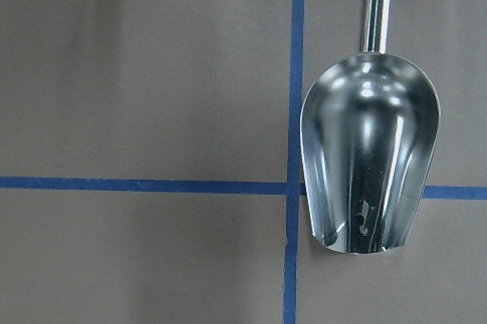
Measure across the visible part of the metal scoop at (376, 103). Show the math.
Actual size ≈ 9.3 cm
Edge pixels: (303, 103), (438, 103)
Apparent size = 438 - 303 = 135 px
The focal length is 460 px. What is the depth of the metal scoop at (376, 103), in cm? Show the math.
Distance from the camera = focal length * actual size / apparent size = 460 * 9.3 / 135 = 31.7 cm
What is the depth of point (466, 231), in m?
0.358
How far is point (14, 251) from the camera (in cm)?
39.2
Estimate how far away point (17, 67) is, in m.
0.403
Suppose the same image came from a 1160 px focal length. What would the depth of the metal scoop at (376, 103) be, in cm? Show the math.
Distance from the camera = focal length * actual size / apparent size = 1160 * 9.3 / 135 = 79.9 cm
